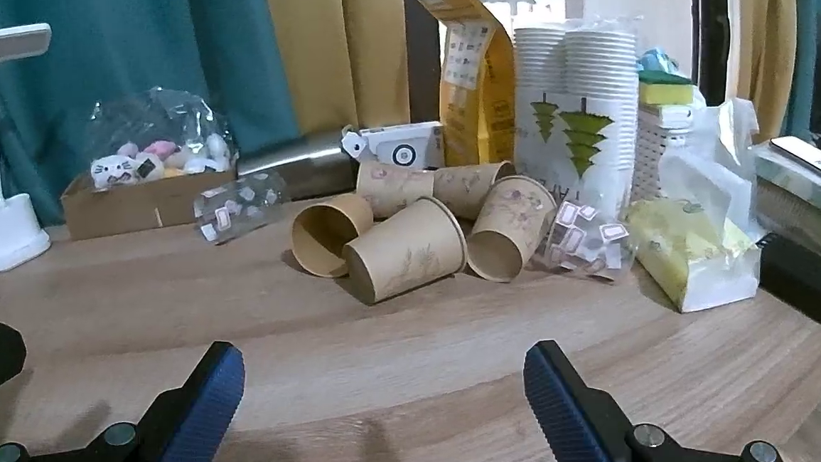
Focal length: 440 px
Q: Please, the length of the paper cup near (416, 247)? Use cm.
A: Probably 10.0 centimeters.
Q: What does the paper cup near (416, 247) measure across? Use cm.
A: About 6.1 centimeters, judging by the image.
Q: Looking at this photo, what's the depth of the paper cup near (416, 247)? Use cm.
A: That's 35.3 centimeters.
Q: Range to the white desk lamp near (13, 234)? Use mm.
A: 454 millimeters, roughly.
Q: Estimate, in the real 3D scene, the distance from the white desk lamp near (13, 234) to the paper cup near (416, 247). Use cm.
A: The distance is about 55.8 centimeters.
